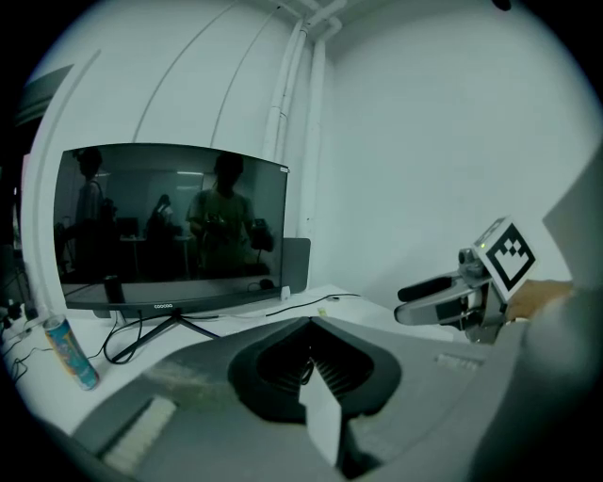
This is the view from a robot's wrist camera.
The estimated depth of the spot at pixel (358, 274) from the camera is 70.4 centimetres.
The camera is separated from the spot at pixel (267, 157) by 46.9 centimetres.
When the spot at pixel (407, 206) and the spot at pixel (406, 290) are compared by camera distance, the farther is the spot at pixel (407, 206).
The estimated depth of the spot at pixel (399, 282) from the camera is 54.8 centimetres.
